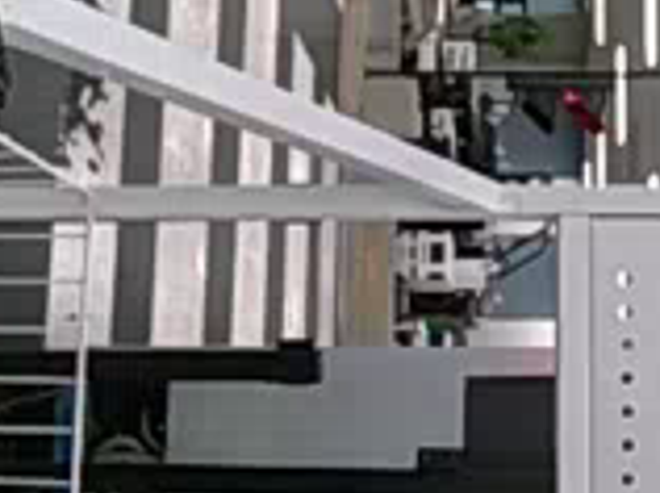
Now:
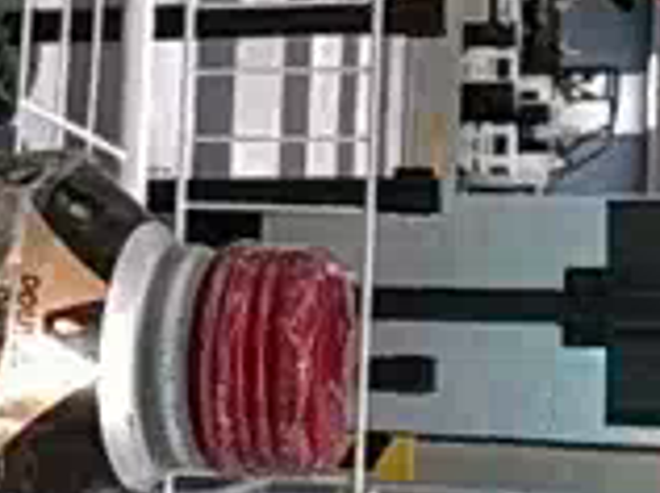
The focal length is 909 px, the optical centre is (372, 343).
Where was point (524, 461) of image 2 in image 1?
out of view
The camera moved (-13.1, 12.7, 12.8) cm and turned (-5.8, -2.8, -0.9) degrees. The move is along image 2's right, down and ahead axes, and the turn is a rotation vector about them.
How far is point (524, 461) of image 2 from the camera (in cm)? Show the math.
In image 1: out of view, so can't triangulate
Depth by eye ≈ 201.0 cm
